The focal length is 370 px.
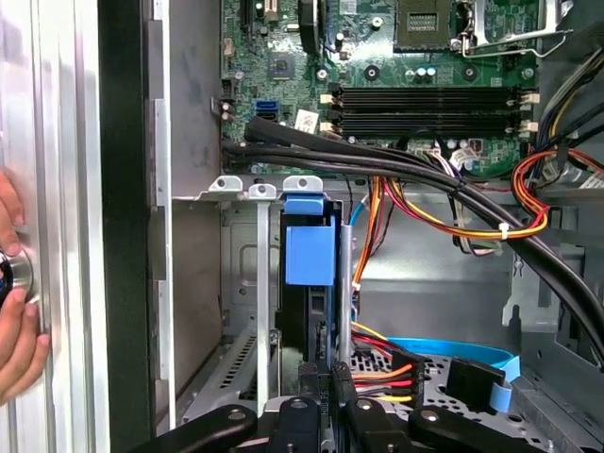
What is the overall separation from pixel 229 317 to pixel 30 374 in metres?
0.187

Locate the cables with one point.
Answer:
[443,226]

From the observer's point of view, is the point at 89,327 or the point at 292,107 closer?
the point at 292,107

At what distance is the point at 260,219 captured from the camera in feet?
0.554

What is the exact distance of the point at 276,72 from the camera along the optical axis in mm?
297

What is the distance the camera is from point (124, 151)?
0.151 metres

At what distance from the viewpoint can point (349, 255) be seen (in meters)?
0.175

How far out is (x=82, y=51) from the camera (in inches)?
12.86

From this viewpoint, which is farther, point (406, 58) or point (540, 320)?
point (406, 58)

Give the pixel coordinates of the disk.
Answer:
[310,284]

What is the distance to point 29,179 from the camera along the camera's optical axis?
1.105 feet

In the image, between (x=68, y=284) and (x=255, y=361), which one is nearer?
(x=255, y=361)

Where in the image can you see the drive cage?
(247, 188)

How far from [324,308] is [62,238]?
0.285 m

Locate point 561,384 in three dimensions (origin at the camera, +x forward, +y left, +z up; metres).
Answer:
(0.250, -0.175, -0.104)

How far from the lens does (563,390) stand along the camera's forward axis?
9.74 inches

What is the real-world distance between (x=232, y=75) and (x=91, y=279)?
222mm

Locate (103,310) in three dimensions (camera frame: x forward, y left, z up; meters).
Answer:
(0.156, 0.084, -0.033)

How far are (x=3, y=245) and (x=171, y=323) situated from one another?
259 mm

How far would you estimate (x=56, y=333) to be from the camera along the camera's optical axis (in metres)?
0.343
